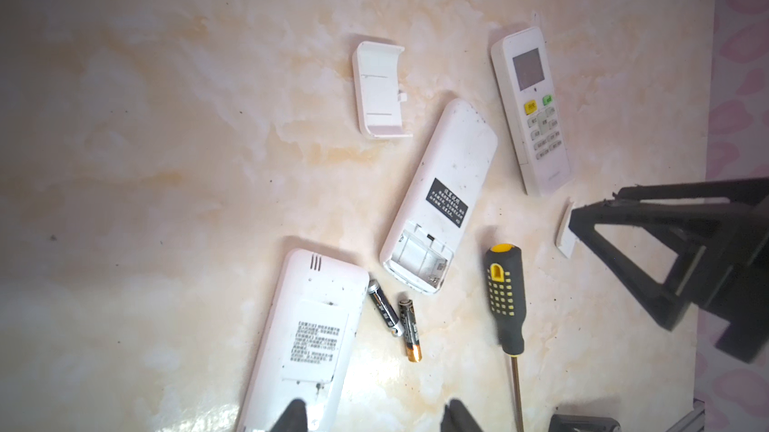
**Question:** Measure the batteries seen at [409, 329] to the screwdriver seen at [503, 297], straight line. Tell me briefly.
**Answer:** That's roughly 86 mm.

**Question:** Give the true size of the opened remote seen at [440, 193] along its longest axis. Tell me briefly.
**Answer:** It comes to about 132 mm.

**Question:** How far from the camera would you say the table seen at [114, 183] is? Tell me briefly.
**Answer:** 143 mm or so.

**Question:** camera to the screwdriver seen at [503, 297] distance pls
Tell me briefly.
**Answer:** 247 mm or so.

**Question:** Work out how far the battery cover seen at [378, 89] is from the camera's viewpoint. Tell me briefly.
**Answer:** 205 mm.

